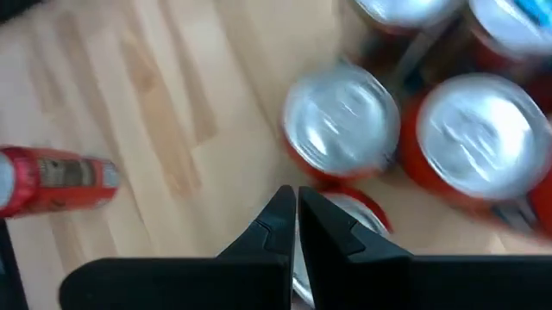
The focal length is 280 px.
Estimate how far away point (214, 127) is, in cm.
33.1
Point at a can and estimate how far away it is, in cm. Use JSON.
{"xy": [54, 180], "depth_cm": 25.6}
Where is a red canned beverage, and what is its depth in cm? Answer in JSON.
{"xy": [476, 146], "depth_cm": 13.2}
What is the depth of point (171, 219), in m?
0.331
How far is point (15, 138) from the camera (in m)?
0.377
